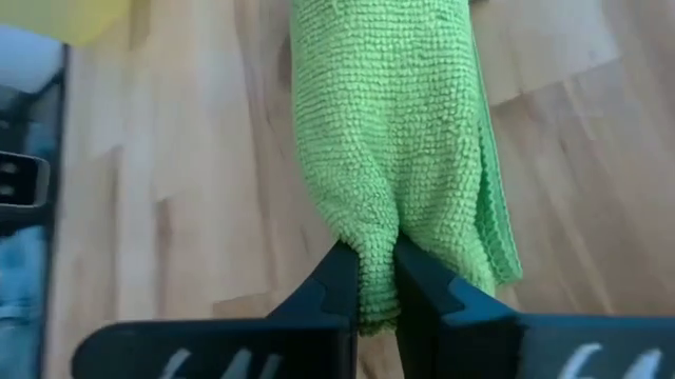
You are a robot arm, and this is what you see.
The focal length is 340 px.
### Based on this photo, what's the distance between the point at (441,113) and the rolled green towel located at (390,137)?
1.5 cm

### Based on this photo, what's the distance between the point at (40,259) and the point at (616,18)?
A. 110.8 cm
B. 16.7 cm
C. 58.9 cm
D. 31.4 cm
D. 31.4 cm

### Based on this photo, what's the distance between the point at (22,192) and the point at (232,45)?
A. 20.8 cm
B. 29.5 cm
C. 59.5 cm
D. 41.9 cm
A. 20.8 cm

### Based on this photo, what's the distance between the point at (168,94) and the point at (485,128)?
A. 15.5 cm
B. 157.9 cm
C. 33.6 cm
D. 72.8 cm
A. 15.5 cm

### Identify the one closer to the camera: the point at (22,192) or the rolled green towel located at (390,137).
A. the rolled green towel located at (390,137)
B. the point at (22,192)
A. the rolled green towel located at (390,137)

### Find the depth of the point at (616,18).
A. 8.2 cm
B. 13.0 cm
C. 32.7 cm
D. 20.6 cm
A. 8.2 cm

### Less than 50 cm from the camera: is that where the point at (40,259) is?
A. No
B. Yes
B. Yes

